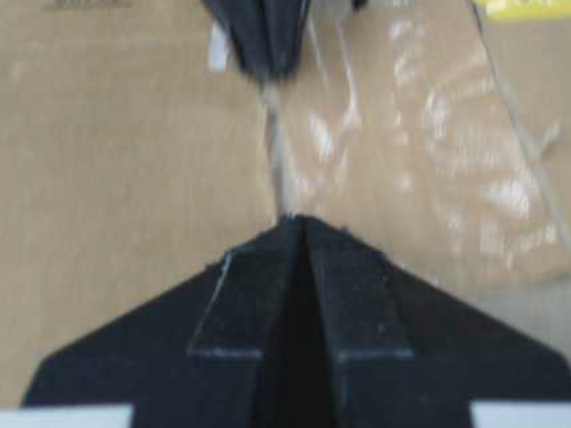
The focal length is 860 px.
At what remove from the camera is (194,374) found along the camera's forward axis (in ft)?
0.277

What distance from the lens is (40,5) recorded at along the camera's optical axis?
18.4cm

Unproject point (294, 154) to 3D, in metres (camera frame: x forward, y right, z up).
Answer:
(0.157, 0.002, 0.011)

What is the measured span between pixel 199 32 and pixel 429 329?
0.328 ft

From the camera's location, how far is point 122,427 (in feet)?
0.270

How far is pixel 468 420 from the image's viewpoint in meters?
0.077

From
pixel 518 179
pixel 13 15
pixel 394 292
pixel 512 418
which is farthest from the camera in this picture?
pixel 13 15

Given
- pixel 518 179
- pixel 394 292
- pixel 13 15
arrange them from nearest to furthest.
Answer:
1. pixel 394 292
2. pixel 518 179
3. pixel 13 15

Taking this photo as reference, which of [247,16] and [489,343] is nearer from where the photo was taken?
[489,343]

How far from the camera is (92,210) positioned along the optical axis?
15.6 cm

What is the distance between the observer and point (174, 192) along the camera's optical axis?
0.157 metres

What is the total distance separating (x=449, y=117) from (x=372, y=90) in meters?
0.015

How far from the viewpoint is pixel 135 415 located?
8.4 centimetres

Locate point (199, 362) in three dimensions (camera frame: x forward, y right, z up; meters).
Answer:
(0.086, -0.009, -0.015)

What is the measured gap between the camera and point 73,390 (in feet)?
0.293

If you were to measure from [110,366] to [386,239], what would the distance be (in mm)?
65

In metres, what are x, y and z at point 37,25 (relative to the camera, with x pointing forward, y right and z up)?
(0.181, -0.052, 0.039)

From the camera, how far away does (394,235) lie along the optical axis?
0.482ft

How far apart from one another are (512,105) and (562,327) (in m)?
0.045

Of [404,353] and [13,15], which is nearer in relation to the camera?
[404,353]

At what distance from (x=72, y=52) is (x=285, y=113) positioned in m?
0.047

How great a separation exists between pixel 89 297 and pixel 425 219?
60 mm

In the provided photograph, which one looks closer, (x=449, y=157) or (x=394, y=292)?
(x=394, y=292)
